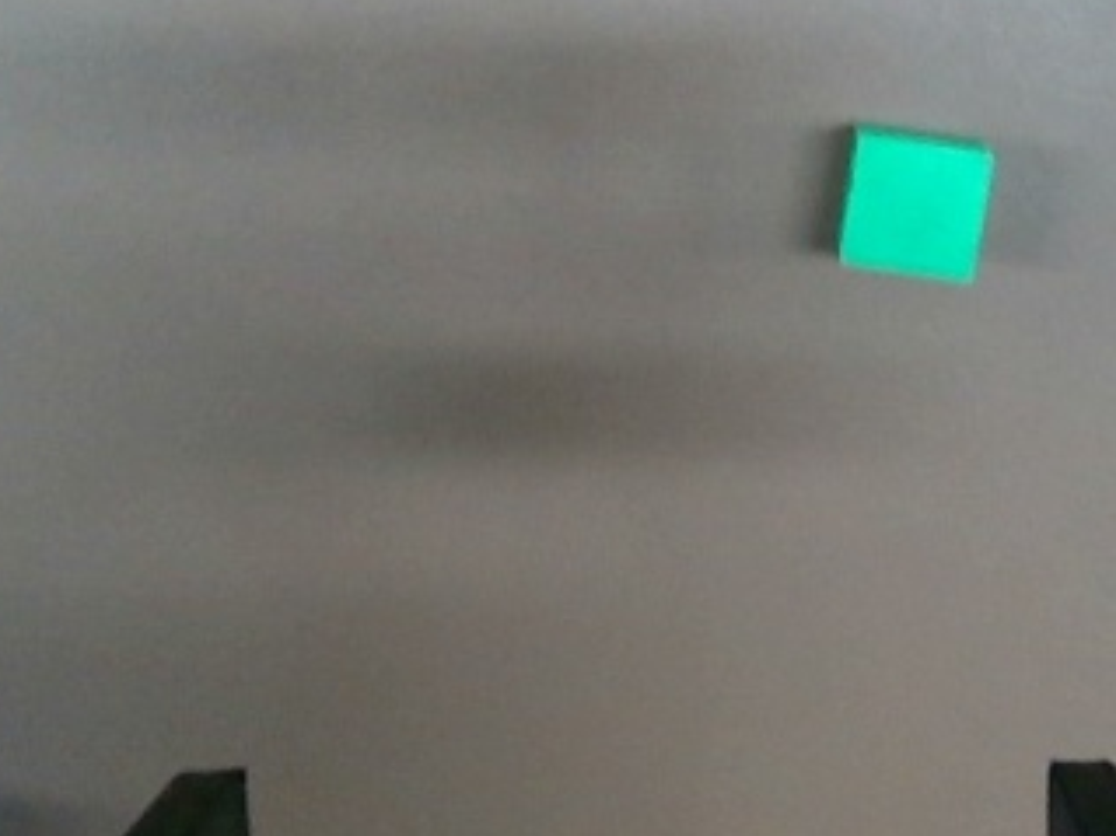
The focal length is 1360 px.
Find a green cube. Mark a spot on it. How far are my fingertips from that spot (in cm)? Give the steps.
Where the fingertips would meet: pixel (650, 788), depth ≈ 16.4 cm
Green cube: pixel (914, 218), depth ≈ 35.9 cm
Forward = object depth - fingertip depth = 35.9 - 16.4 = 19.5 cm
Right of the fingertips ≈ 5.7 cm
Down from the fingertips ≈ -8.0 cm
Straight-line distance = √(forward² + right² + down²) = √(19.5² + 5.7² + (-8.0)²) = 21.8 cm
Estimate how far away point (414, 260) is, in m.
0.394
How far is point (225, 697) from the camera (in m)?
0.431
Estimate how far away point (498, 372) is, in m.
0.399
